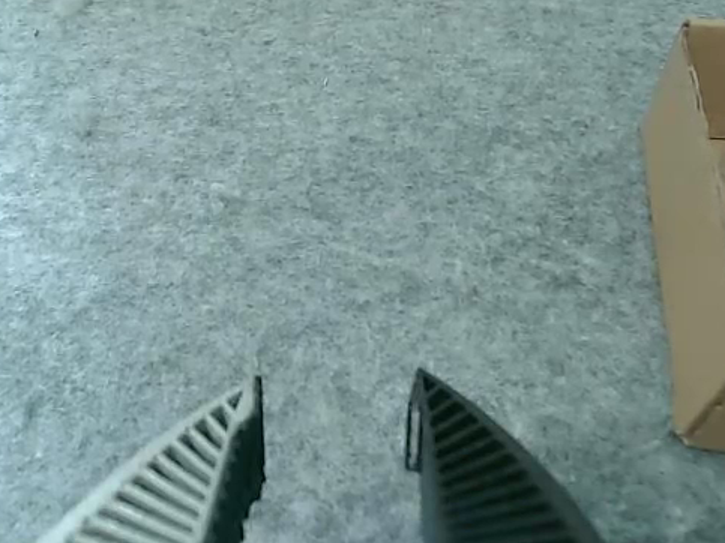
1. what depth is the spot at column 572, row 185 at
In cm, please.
30cm
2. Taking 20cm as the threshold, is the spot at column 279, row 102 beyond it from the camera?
Yes
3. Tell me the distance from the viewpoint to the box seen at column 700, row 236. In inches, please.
9in
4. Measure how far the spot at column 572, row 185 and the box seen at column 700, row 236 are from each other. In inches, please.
3in
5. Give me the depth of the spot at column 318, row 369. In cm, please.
24cm
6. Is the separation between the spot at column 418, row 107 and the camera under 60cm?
Yes
